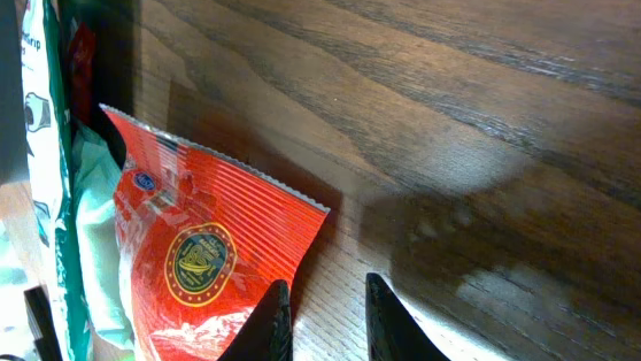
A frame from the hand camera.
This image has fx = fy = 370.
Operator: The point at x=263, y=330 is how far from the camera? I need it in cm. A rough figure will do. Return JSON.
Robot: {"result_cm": 7}
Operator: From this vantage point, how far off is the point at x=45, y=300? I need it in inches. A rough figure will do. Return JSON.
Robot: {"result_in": 20}
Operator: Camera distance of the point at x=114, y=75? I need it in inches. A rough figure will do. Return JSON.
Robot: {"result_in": 8}
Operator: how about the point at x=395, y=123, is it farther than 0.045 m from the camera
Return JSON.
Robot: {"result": true}
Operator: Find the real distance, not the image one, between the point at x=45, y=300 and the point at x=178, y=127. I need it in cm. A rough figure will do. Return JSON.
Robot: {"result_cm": 51}
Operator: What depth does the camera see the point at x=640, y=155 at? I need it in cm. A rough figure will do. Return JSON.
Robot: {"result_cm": 6}
